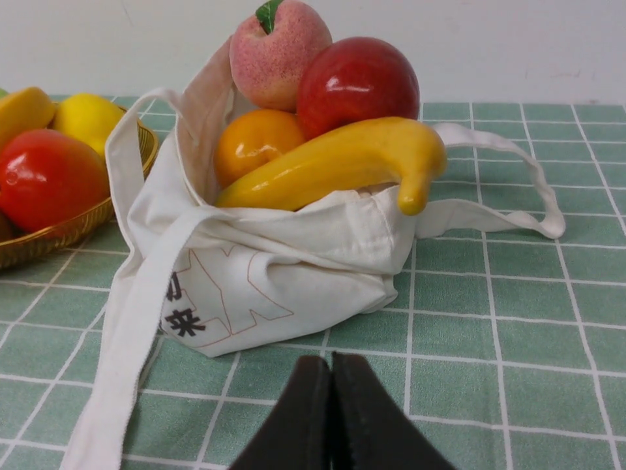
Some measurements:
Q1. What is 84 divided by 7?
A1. It is 12.

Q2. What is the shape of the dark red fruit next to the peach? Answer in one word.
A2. Round

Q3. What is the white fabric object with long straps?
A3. It is a cloth bag.

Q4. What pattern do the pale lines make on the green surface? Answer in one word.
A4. Grid

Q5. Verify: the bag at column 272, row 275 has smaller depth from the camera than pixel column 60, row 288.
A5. yes

